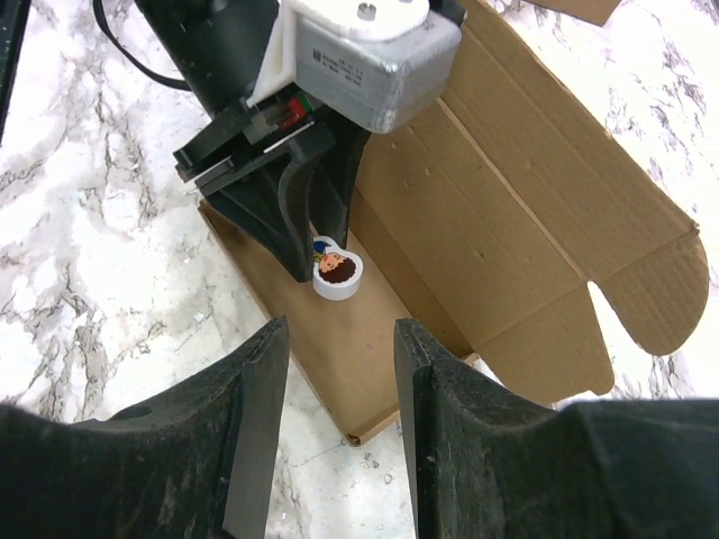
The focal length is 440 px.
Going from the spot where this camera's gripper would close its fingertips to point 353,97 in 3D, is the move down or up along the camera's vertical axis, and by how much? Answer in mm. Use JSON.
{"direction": "up", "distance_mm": 73}

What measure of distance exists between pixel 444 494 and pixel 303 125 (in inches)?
5.78

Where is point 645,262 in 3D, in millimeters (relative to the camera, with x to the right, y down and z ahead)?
(114, -4, 176)

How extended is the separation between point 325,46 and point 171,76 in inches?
11.82

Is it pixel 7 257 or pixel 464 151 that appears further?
pixel 7 257

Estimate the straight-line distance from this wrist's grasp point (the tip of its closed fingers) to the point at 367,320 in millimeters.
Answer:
173

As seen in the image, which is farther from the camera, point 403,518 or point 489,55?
point 403,518

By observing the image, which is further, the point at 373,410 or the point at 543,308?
the point at 373,410

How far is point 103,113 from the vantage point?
1.163 ft

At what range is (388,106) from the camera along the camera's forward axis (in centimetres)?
13.4

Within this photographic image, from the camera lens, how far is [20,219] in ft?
1.038

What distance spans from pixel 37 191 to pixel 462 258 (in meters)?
0.312

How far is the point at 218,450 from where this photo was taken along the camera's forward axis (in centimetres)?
7.1

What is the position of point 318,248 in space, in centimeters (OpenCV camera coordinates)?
(-2.7, -1.4, 27.9)

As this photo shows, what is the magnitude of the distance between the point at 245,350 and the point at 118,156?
303 mm

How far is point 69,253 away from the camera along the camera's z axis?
31.2 cm

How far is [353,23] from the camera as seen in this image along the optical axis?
4.97 inches

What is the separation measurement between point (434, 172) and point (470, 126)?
0.035 metres

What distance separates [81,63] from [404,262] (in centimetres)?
32.3

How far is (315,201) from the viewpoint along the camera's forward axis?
26.7 cm

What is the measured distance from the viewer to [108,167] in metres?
0.339

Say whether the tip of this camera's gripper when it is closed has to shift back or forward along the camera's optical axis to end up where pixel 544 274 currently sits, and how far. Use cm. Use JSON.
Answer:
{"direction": "forward", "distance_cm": 6.6}

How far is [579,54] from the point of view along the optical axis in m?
0.445

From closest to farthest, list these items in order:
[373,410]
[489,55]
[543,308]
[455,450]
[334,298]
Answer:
[455,450], [489,55], [543,308], [334,298], [373,410]

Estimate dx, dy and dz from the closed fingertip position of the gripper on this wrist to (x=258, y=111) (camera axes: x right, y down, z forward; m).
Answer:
(-0.033, -0.081, 0.023)

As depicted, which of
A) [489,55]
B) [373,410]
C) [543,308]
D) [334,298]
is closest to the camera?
[489,55]

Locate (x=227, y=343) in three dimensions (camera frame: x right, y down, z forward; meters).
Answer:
(-0.093, 0.049, 0.305)
